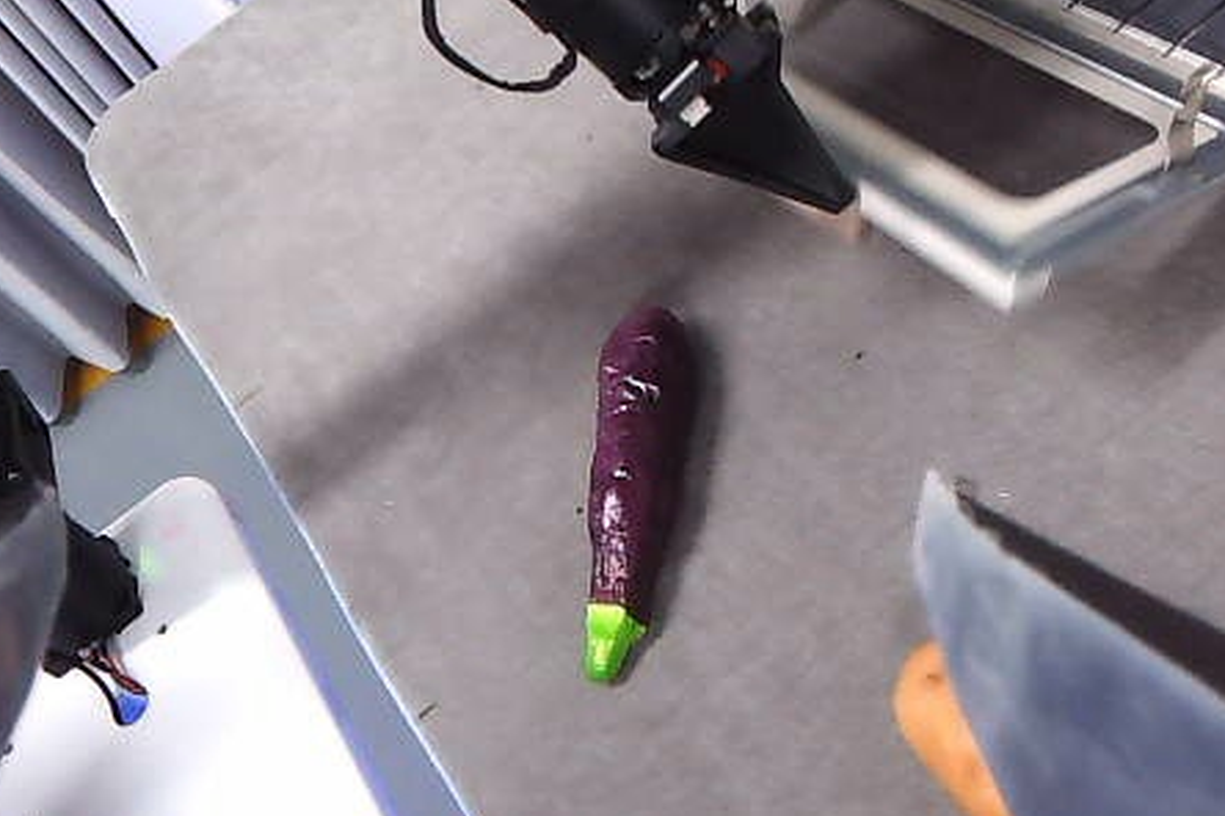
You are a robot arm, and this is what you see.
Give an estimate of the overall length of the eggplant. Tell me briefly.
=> Along its longest axis, the eggplant measures 16.1 cm.
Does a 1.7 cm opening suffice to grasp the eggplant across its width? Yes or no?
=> No
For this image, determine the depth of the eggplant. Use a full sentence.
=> The image puts the eggplant at a depth of 52.7 cm.
